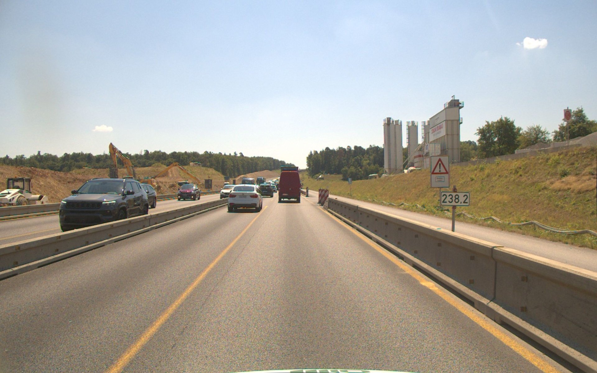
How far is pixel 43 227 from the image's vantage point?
1782cm

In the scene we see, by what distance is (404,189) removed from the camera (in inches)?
2183

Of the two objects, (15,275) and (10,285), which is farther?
(15,275)

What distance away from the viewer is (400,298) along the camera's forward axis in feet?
22.5

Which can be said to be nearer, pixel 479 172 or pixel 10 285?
pixel 10 285

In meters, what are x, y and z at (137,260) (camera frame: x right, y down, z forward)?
(-3.31, 1.48, 10.06)

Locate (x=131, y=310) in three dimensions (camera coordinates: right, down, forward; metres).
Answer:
(-2.11, 1.48, 6.14)

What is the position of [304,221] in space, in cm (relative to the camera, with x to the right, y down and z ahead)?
(5, 150, 2075)

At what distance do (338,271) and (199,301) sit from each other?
10.0 feet

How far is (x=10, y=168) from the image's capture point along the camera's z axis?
78212 mm

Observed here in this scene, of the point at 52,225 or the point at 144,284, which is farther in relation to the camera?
the point at 52,225

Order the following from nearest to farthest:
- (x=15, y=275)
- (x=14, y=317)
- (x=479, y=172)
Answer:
1. (x=14, y=317)
2. (x=15, y=275)
3. (x=479, y=172)

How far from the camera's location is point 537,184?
2822cm

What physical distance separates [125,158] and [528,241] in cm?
7349

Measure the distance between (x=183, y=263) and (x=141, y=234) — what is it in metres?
5.99

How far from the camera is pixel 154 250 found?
1154 cm

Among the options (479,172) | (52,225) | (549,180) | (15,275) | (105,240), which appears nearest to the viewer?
(15,275)

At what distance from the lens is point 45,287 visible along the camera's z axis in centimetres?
741

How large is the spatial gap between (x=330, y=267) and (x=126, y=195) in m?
9.56

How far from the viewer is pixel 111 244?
1254 cm

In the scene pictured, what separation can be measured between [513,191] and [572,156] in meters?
3.67

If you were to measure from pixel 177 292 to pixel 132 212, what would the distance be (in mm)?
10264

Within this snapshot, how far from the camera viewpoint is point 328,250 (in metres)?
12.1
